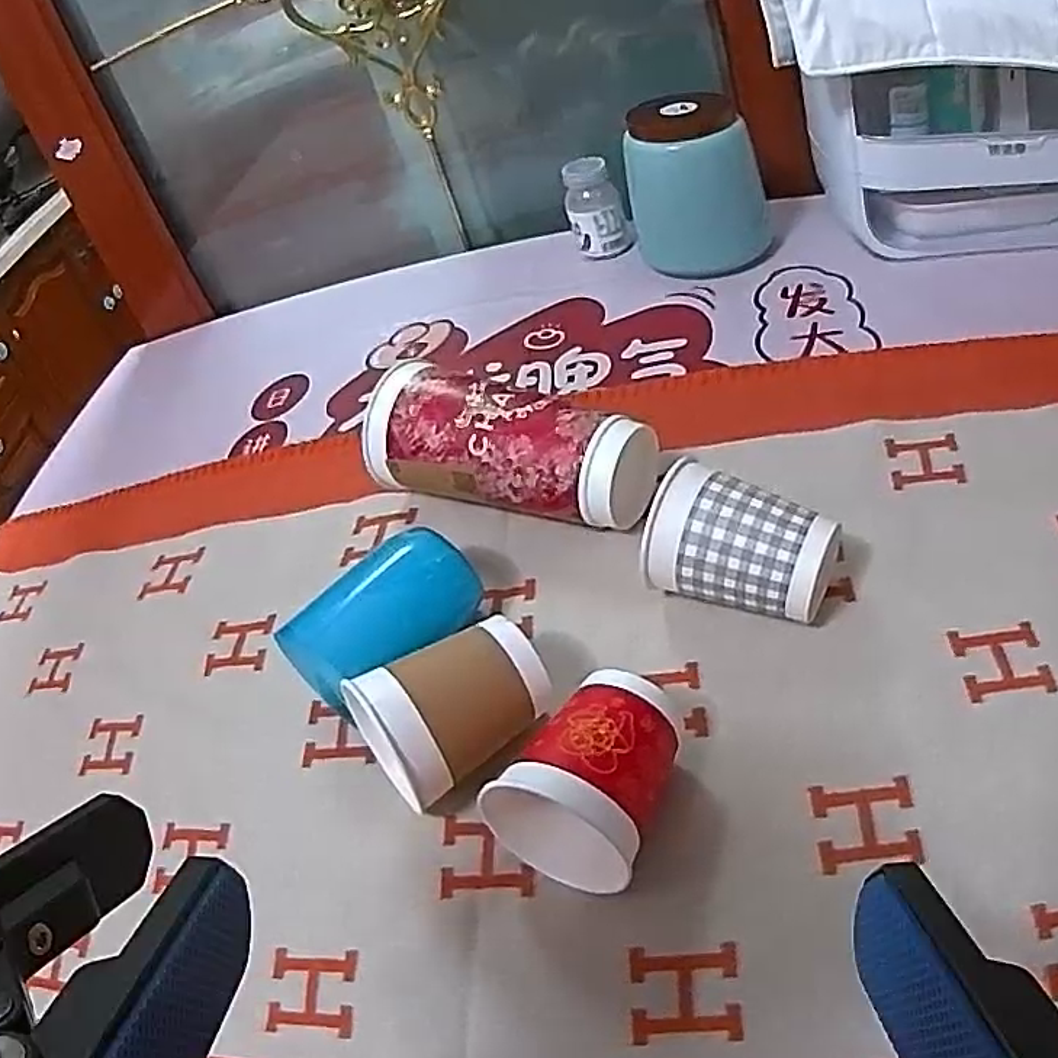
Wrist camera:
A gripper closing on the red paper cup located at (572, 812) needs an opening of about 60 millimetres.
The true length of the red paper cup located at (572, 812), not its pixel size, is 92 millimetres.
